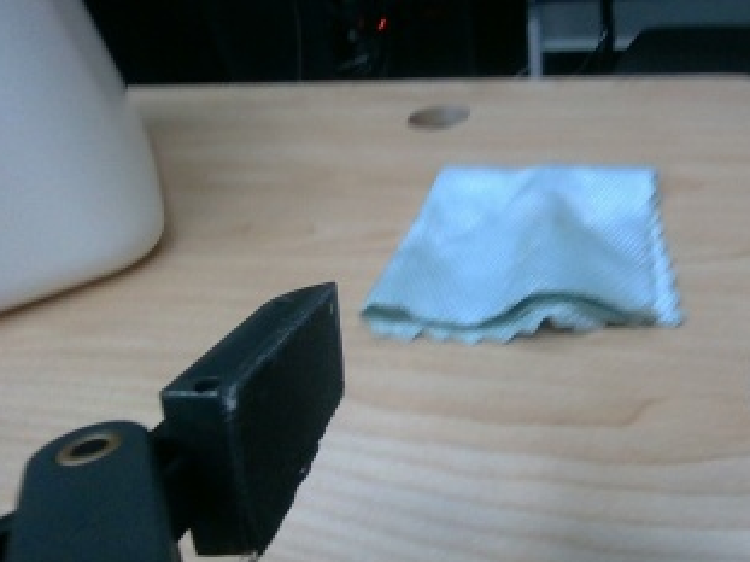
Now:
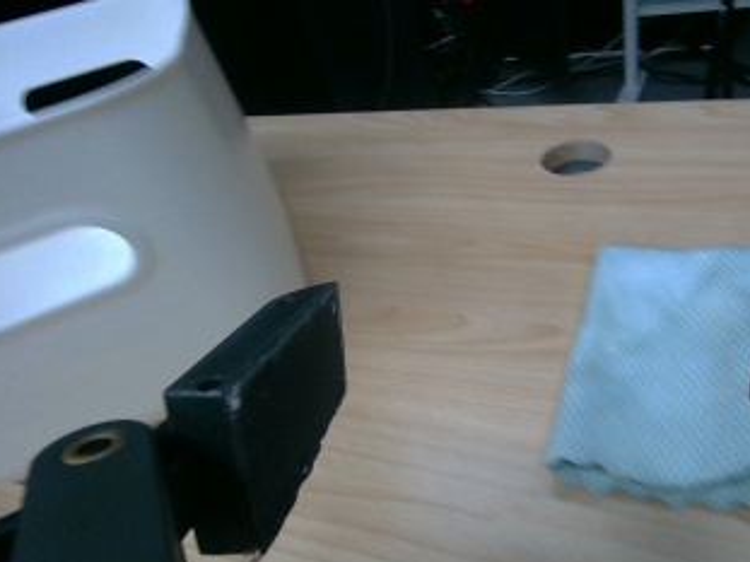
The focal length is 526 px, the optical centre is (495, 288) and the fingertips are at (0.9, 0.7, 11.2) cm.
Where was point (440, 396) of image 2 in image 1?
[279, 284]
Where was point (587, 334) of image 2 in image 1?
[416, 228]
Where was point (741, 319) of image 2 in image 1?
[545, 211]
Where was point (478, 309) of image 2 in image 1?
[327, 223]
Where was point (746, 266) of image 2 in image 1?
[557, 178]
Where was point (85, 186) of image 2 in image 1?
out of view
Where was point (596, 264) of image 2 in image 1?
[437, 181]
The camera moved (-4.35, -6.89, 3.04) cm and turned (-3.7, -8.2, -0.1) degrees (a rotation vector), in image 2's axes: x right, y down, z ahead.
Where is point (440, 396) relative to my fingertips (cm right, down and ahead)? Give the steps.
Match in image 1: (279, 284)
Lens distortion: small
Corrected for the turn = (279, 284) rotated by (3.7, 8.2, 0.1) degrees = (362, 251)
Disparity in y = 251 − 396 = -145 px
Pixels from centre = 251 − 288 = -37 px
Depth = (focal length × move down − pixels from centre × move ahead) / disparity = (526 × (-6.89) − (-37) × 3.04) / (-145) = (-3624.14 − (-112.48)) / (-145) = -3511.66 / (-145) = 24.2 cm
Right of the camera = (x − centre x) × depth / focal length = (440 − 495) × 24.2 / 526 = -2.5 cm
Down from the camera = (y − centre y) × depth / focal length = (396 − 288) × 24.2 / 526 = 5.0 cm
From the fingertips = (right, down, depth) − fingertips = (-2.5, 5.0, 24.2) − (0.9, 0.7, 11.2) = (-3.4, 4.3, 13.0) cm
Between the fingers? no
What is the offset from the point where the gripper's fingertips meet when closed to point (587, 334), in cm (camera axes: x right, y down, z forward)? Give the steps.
Match in image 1: (416, 228)
Lens distortion: small
Corrected for the turn = (416, 228) rotated by (3.7, 8.2, 0.1) degrees = (492, 194)
Disparity in y = 194 − 334 = -140 px
Pixels from centre = 194 − 288 = -94 px
Depth = (focal length × move down − pixels from centre × move ahead) / disparity = (526 × (-6.89) − (-94) × 3.04) / (-140) = (-3624.14 − (-285.76)) / (-140) = -3338.38 / (-140) = 23.8 cm
Right of the camera = (x − centre x) × depth / focal length = (587 − 495) × 23.8 / 526 = 4.2 cm
Down from the camera = (y − centre y) × depth / focal length = (334 − 288) × 23.8 / 526 = 2.1 cm
From the fingertips = (right, down, depth) − fingertips = (4.2, 2.1, 23.8) − (0.9, 0.7, 11.2) = (3.3, 1.4, 12.6) cm
Between the fingers? no
